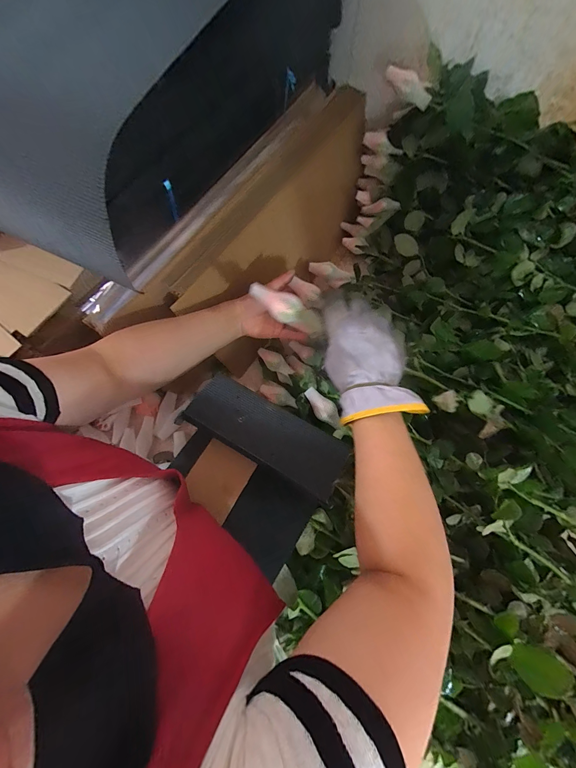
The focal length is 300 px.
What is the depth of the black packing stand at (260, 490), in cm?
40.2
